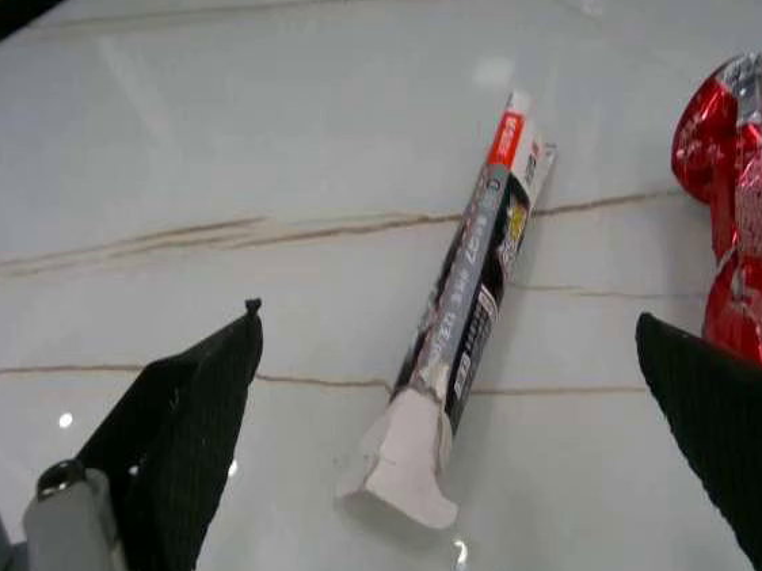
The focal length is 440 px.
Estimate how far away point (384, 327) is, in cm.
23.0
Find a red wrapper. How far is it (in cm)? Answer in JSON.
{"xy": [758, 220], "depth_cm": 17.6}
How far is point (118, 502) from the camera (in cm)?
6.9
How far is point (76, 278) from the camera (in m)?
0.294
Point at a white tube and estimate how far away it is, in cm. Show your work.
Pixel: (463, 294)
Edge pixels: (396, 512), (538, 133)
Size in the image = √((538 − 396)² + (512 − 133)²) = 405 px
True size ≈ 18.7 cm
Distance from the camera = focal length × true size / size in the image = 440 × 18.7 / 405 = 20.3 cm
